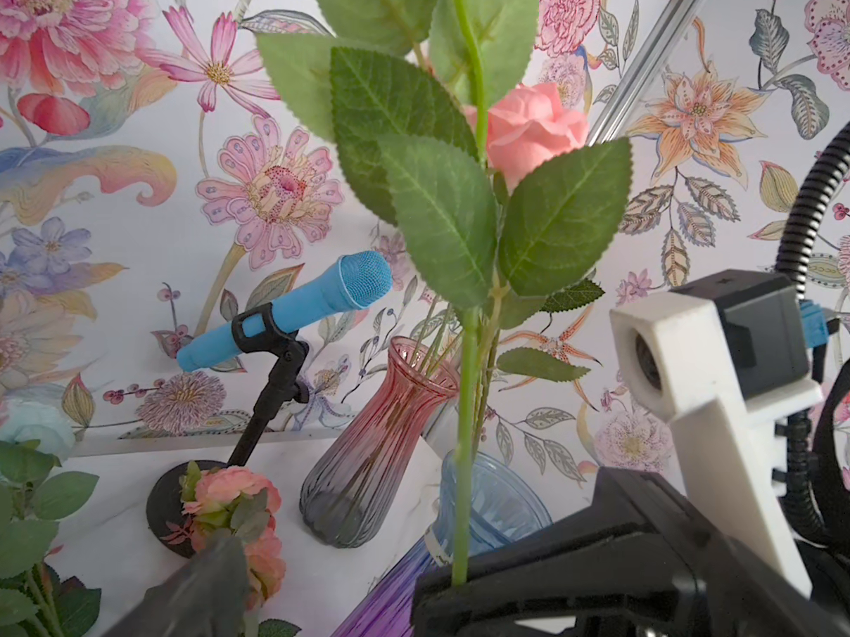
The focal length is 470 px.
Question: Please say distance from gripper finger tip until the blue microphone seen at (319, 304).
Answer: 0.360 metres

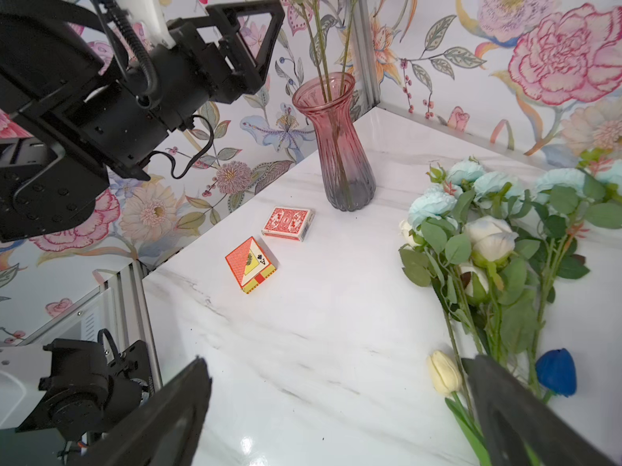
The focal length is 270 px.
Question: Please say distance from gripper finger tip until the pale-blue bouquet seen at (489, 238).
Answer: 0.316 metres

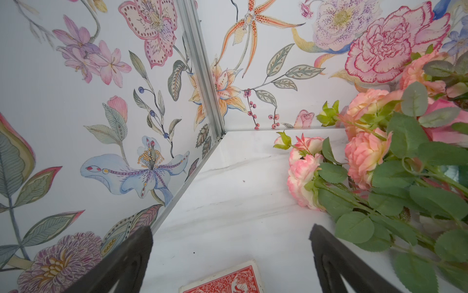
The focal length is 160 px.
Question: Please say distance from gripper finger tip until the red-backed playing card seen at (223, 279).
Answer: 0.123 metres

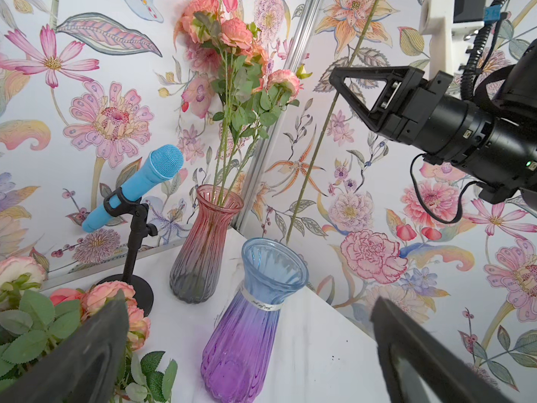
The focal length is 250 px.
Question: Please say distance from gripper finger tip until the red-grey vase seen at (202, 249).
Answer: 0.427 metres

